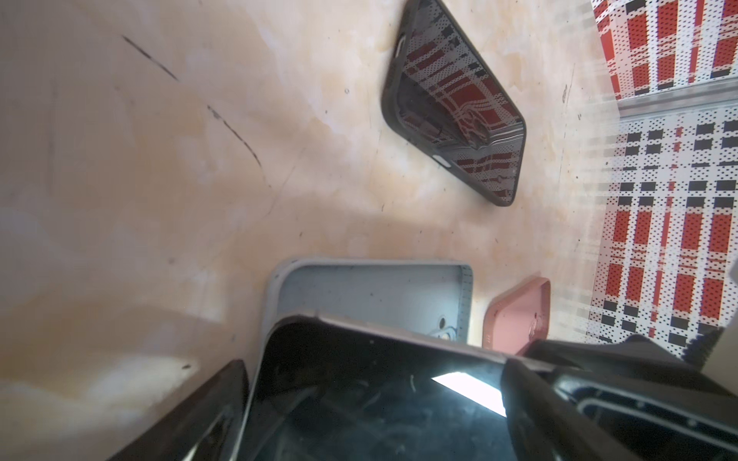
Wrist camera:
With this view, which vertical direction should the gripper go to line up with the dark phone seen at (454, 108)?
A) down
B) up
B
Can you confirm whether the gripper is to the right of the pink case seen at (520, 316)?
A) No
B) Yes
A
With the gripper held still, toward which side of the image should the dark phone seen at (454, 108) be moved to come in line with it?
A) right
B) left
B
